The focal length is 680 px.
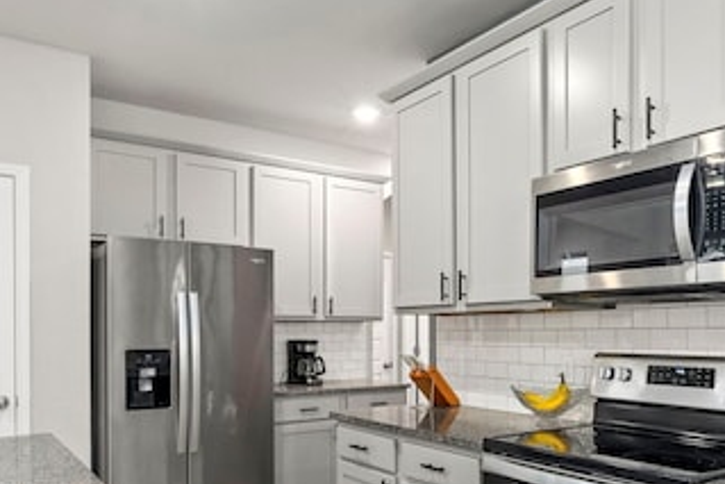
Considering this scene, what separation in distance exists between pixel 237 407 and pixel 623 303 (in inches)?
93.5

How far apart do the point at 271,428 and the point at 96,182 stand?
1727mm

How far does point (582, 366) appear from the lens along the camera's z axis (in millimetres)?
2596

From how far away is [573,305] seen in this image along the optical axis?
2503mm

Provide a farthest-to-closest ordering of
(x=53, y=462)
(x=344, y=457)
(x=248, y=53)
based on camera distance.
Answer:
(x=248, y=53)
(x=344, y=457)
(x=53, y=462)

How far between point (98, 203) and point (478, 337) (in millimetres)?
2339

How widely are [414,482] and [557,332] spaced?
0.85 m

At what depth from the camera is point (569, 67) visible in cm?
240

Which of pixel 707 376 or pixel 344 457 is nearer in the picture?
pixel 707 376

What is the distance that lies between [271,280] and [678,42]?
8.89ft

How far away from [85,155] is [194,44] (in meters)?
0.79

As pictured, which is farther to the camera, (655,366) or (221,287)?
(221,287)

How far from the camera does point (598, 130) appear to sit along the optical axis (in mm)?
2252

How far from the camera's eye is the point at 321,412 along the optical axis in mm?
4308

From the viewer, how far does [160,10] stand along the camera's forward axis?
315 centimetres

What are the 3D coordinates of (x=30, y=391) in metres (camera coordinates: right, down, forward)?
(-1.56, 0.73, 3.35)

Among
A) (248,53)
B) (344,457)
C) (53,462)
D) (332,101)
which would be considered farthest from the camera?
(332,101)

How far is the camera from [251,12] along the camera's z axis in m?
3.14

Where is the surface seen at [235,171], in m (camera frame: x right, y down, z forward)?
(-0.80, -0.43, 4.57)

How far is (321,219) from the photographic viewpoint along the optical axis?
15.9ft

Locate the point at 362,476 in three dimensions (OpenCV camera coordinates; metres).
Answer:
(0.01, 1.00, 2.82)

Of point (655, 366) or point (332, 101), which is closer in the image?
point (655, 366)

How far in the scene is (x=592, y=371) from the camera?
8.29 ft
